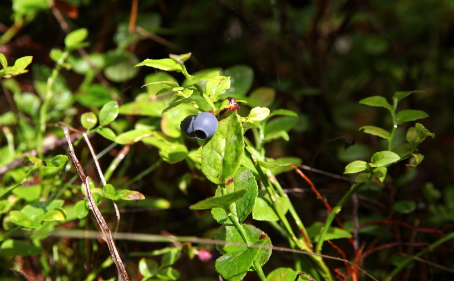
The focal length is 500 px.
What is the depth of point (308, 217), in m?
0.204
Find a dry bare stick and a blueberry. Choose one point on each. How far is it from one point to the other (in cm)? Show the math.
Dry bare stick: at (101, 176), depth ≈ 14.3 cm
Blueberry: at (204, 125), depth ≈ 11.7 cm
Gap across the image ≈ 3.4 cm
Depth gap = 14.3 - 11.7 = 2.6 cm
Straight-line distance = sqrt(gap across the image^2 + depth gap^2) = sqrt(3.4^2 + 2.6^2) = 4.3 cm
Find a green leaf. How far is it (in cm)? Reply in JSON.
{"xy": [223, 150], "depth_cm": 12.3}
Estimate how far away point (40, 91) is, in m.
0.210
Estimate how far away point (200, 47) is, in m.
0.260
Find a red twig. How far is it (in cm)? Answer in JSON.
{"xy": [404, 225], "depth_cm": 17.4}
